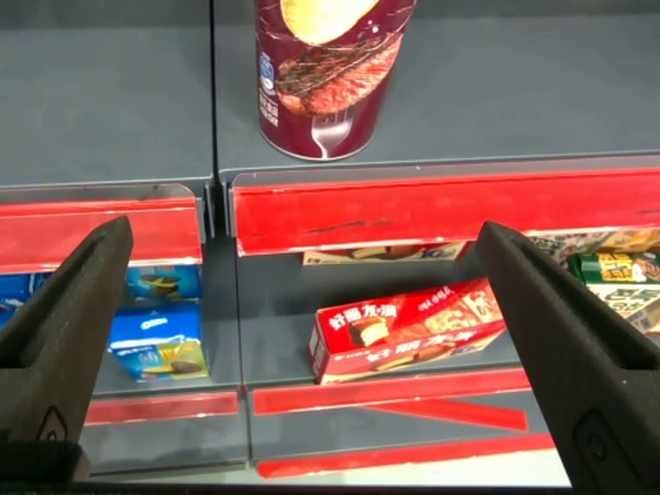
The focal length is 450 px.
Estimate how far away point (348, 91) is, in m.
0.221
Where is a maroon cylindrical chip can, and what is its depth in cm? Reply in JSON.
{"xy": [327, 40], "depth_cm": 19.7}
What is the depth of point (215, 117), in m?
0.272
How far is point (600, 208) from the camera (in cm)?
28.0
